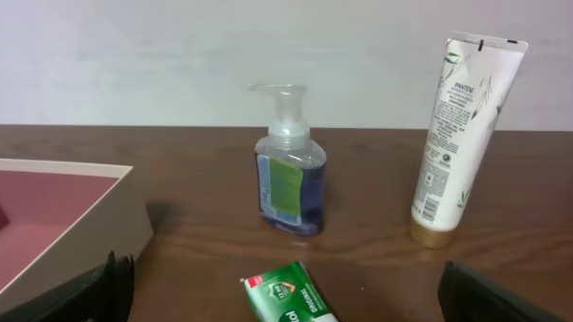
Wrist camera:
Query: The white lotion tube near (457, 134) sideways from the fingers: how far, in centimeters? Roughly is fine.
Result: right: 15 cm
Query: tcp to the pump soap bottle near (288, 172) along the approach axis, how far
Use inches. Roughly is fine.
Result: about 8 in
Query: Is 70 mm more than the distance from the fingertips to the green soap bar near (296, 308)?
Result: no
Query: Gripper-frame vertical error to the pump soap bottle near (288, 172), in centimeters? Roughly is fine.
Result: down: 6 cm
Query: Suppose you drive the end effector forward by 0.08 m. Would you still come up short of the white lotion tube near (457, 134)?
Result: yes
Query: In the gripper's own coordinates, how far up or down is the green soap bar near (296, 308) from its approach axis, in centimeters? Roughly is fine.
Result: down: 13 cm
